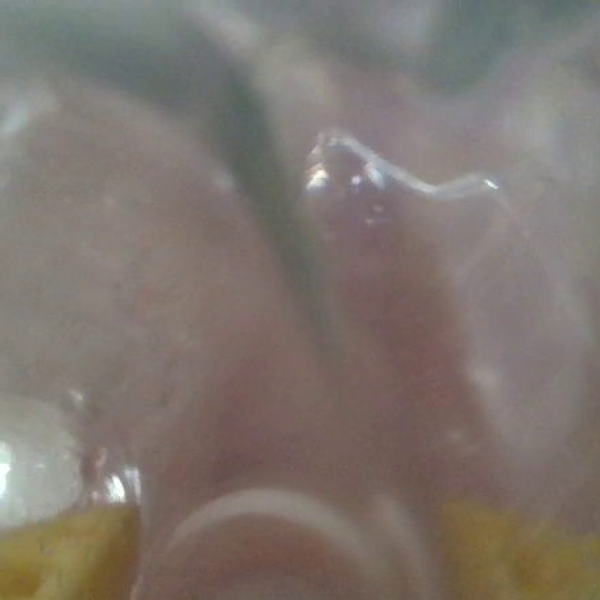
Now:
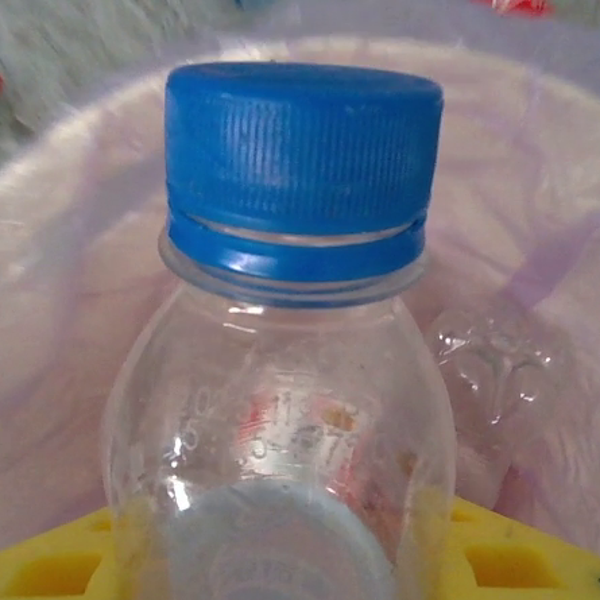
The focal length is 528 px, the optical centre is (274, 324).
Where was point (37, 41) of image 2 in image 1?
out of view
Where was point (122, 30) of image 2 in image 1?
out of view
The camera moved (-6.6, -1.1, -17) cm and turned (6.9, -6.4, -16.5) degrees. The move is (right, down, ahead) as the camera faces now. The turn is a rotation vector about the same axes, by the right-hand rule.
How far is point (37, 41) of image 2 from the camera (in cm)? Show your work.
Match in image 1: out of view, so can't triangulate
Estimated depth ≈ 50.2 cm
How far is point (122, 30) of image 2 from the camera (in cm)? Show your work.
Match in image 1: out of view, so can't triangulate
Estimated depth ≈ 49.0 cm
